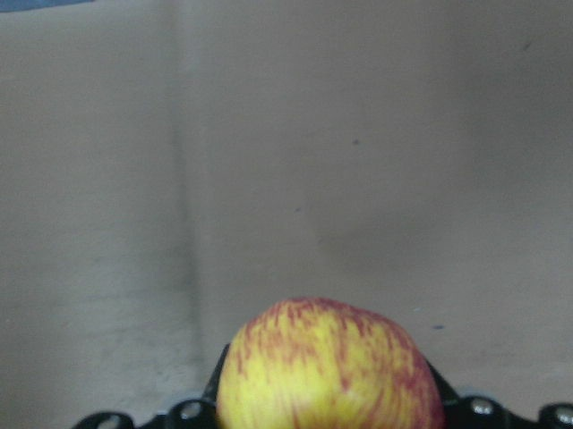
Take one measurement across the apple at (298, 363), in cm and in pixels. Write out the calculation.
Actual size ≈ 6.0 cm
Endpoints: (224, 363), (426, 363)
Apparent size = 426 - 224 = 202 px
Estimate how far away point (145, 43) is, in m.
0.227
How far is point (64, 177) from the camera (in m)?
0.230
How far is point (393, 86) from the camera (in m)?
0.226
